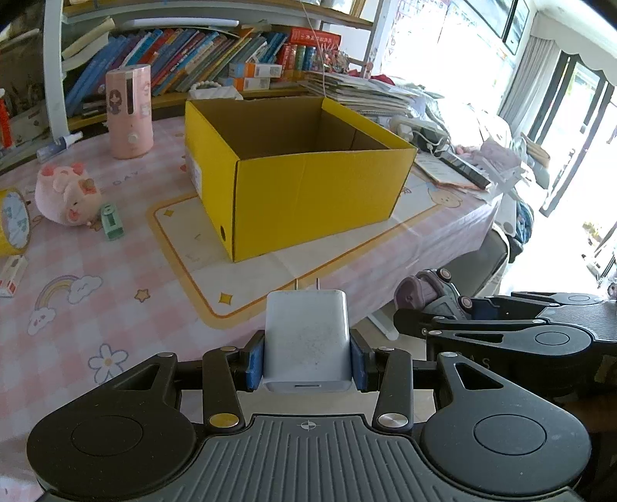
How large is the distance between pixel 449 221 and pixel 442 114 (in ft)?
4.420

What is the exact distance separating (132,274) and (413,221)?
398 mm

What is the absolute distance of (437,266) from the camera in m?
0.598

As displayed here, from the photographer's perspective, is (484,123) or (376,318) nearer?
(376,318)

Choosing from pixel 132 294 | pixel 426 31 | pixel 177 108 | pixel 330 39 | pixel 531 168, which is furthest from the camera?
pixel 531 168

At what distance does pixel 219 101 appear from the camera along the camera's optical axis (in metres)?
0.353

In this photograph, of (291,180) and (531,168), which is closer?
(291,180)

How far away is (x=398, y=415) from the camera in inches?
2.43

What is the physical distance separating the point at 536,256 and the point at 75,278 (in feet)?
9.797

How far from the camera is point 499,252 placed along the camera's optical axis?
80.8 cm

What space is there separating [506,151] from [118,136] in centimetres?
153.2

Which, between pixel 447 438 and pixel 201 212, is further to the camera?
pixel 201 212

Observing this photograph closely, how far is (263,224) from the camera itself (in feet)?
0.928

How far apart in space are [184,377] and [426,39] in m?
1.941

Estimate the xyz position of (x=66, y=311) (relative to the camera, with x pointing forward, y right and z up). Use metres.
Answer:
(0.209, -0.243, -0.045)

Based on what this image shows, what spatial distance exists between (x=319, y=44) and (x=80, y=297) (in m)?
0.988

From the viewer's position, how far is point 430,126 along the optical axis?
715 mm

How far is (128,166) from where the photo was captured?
398 millimetres

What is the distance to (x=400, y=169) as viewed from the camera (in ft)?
1.118

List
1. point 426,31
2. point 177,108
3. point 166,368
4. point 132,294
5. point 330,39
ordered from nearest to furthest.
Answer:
1. point 166,368
2. point 132,294
3. point 177,108
4. point 330,39
5. point 426,31

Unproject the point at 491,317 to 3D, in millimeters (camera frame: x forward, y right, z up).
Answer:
(181, 134, -37)

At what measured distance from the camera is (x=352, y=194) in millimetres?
325

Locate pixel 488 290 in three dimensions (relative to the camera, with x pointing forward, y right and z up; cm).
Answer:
(95.6, 68.3, -8.9)
